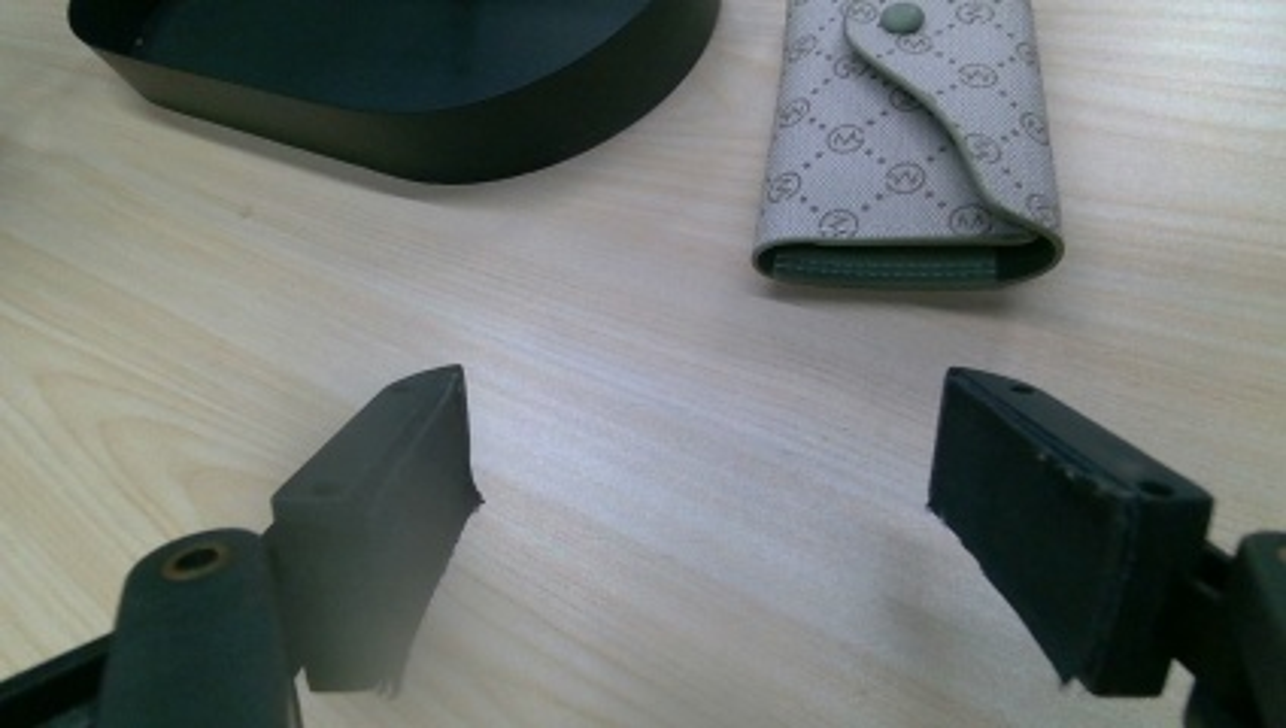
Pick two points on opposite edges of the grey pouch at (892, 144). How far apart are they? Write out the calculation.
Actual span ≈ 6.1 cm
Endpoints: (771, 144), (1047, 144)
Span in pixels = 1047 - 771 = 276 px
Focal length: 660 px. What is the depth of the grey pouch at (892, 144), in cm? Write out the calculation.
Distance from the camera = focal length × actual span / span in pixels = 660 × 6.1 / 276 = 14.6 cm
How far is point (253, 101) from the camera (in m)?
0.22
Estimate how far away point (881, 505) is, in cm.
13.6
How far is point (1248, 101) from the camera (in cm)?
16.2
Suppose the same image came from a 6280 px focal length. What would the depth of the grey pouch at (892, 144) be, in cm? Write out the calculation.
Distance from the camera = focal length × actual span / span in pixels = 6280 × 6.1 / 276 = 138.8 cm
